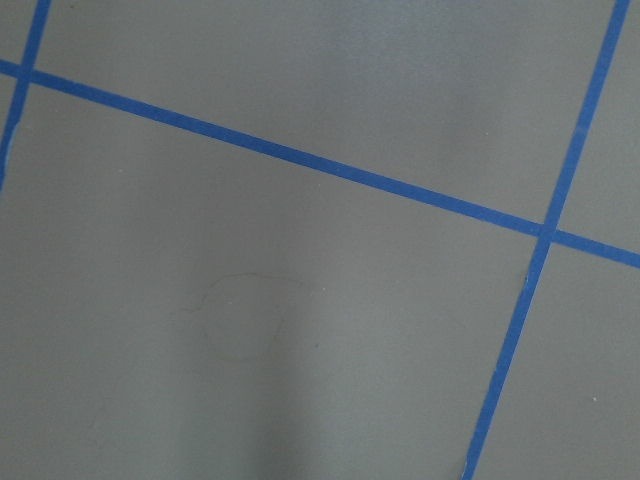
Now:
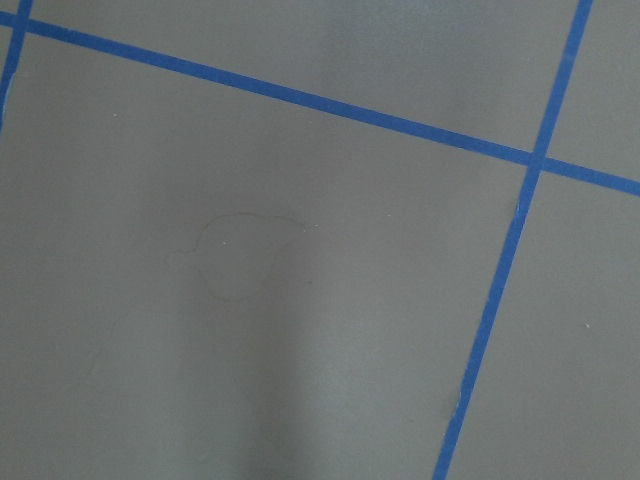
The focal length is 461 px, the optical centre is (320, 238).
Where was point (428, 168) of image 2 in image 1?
[437, 236]
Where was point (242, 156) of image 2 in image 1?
[248, 217]
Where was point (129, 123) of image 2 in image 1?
[133, 180]
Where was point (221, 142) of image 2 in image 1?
[227, 202]
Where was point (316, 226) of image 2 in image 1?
[321, 291]
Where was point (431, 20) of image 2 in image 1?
[444, 87]
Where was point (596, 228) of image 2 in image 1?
[605, 302]
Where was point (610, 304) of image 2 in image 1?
[617, 379]
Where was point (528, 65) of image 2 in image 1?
[540, 136]
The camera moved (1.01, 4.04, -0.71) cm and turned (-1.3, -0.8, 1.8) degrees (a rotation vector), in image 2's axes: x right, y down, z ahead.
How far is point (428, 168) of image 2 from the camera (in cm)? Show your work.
In image 1: (437, 236)
Lens distortion: small
Without the rotation = (437, 236) rotated by (1.3, 0.8, -1.8) degrees = (444, 222)
Shift in y = 222 − 168 = 54 px
Pixels from centre = 222 − 238 = -16 px
Depth = (focal length × move down − pixels from centre × move ahead) ÷ shift = (461 × 4.04 − (-16) × (-0.71)) ÷ 54 = (1862.44 − 11.36) ÷ 54 = 1851.08 ÷ 54 = 34.3 cm
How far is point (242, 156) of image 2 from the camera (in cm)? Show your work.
In image 1: (248, 217)
Lens distortion: small
Without the rotation = (248, 217) rotated by (1.3, 0.8, -1.8) degrees = (254, 209)
Shift in y = 209 − 156 = 53 px
Pixels from centre = 209 − 238 = -29 px
Depth = (focal length × move down − pixels from centre × move ahead) ÷ shift = (461 × 4.04 − (-29) × (-0.71)) ÷ 53 = (1862.44 − 20.59) ÷ 53 = 1841.85 ÷ 53 = 34.8 cm
